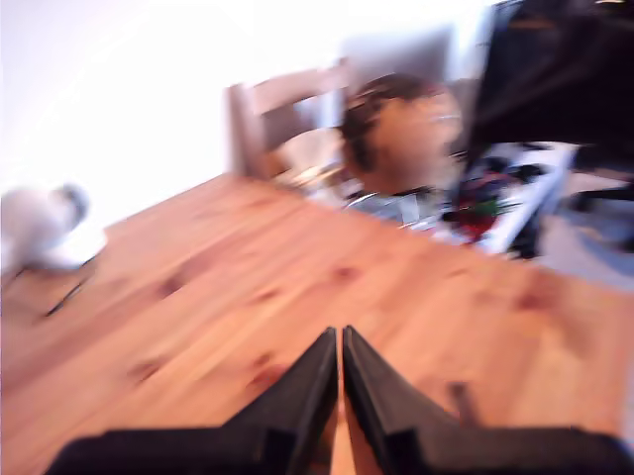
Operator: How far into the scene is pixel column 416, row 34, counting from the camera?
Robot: 121.3 centimetres
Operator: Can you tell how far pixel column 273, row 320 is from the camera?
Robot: 52.0 centimetres
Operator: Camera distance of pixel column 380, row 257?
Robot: 62.7 centimetres
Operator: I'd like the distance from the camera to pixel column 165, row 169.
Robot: 76.7 centimetres
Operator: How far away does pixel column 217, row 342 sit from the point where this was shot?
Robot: 48.8 centimetres
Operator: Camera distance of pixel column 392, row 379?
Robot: 9.7 centimetres
